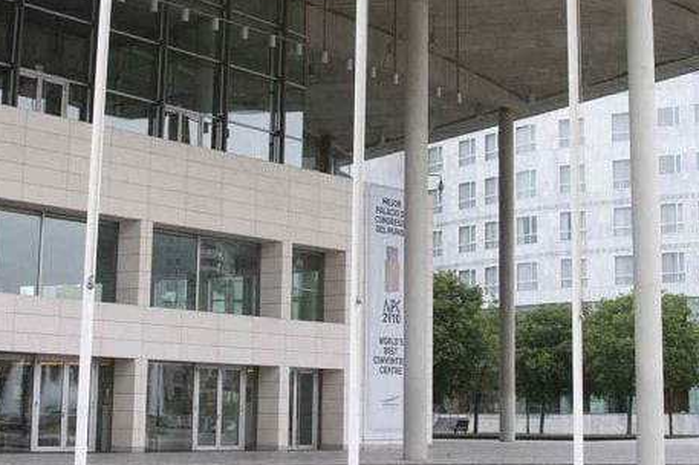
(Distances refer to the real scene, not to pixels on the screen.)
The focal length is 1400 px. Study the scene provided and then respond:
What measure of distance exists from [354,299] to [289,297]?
20.6m

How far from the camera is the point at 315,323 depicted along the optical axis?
118 ft

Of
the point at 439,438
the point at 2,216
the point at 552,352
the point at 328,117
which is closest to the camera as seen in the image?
the point at 2,216

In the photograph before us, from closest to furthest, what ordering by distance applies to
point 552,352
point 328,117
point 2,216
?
1. point 2,216
2. point 328,117
3. point 552,352

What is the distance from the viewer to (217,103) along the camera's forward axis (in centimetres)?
3456

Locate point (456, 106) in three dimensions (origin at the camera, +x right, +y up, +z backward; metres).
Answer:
(3.63, 4.27, -47.20)

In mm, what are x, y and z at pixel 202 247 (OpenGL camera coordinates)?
(-3476, -326, -33565)

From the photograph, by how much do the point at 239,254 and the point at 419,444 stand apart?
7.45 metres

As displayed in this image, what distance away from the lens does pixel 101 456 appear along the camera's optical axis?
28599 mm

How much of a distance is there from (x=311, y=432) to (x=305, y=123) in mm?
9470

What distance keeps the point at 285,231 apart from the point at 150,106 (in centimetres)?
465

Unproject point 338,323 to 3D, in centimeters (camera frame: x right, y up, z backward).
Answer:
(-26, -231, -3635)

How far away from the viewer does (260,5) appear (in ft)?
118

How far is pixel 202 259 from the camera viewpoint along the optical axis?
33527 mm

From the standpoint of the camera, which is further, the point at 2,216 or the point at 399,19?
the point at 399,19

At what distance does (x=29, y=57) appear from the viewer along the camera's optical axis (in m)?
31.2

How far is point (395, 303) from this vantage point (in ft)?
128

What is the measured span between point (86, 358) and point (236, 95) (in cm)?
2309

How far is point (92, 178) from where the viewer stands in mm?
13326

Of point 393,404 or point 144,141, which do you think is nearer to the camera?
point 144,141

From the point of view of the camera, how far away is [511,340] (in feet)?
143

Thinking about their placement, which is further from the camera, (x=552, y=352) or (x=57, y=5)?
(x=552, y=352)

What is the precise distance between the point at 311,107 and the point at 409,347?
13.4 metres
